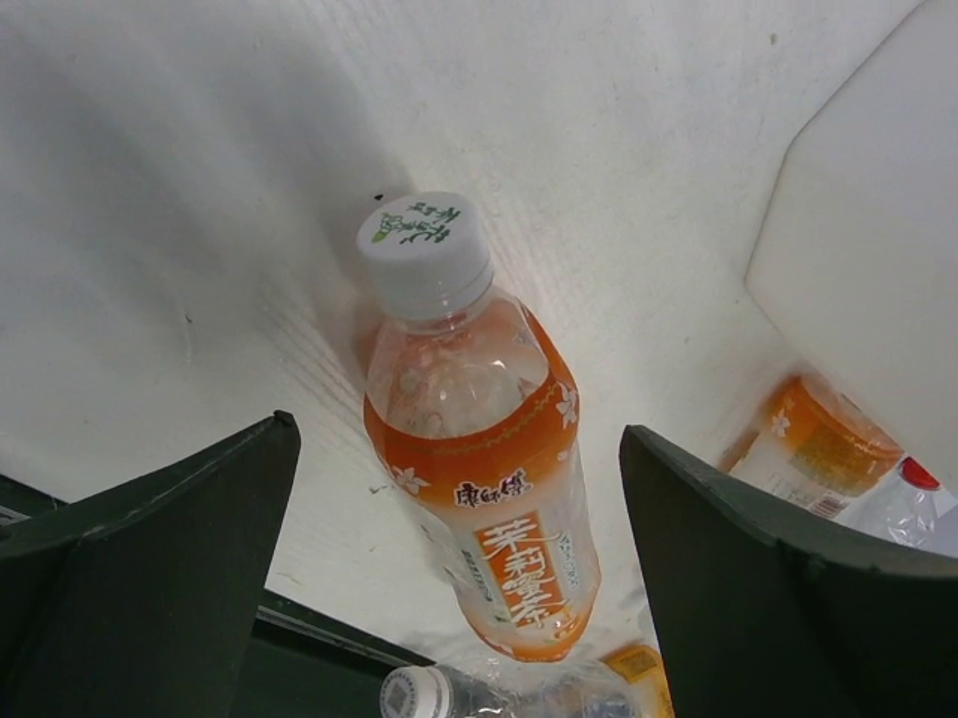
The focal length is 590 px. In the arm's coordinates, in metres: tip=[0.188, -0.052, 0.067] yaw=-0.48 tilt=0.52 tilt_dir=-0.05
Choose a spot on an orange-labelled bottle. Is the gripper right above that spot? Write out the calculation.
Orange-labelled bottle: pixel (479, 494)
Where the gripper would land: (456, 433)
Gap right in the image ≈ 0.003 m
Gap up in the image ≈ -0.017 m
Image right, in the arm's axes = (cos(yaw), sin(yaw)) = (cos(-0.48), sin(-0.48)) = (0.887, -0.462)
Image up, in the arm's axes = (-sin(yaw), cos(yaw)) = (0.462, 0.887)
Move = gap right * image right + gap up * image up = 0.003 * (0.887, -0.462) + (-0.017) * (0.462, 0.887) = (-0.005, -0.016) m
New position = tip + move = (0.188, -0.052) + (-0.005, -0.016) = (0.183, -0.068) m
Distance to move = sqrt((-0.005)^2 + (-0.016)^2) = 0.017 m
Lined up (within 0.02 m)? 0.017 < 0.02, so yes
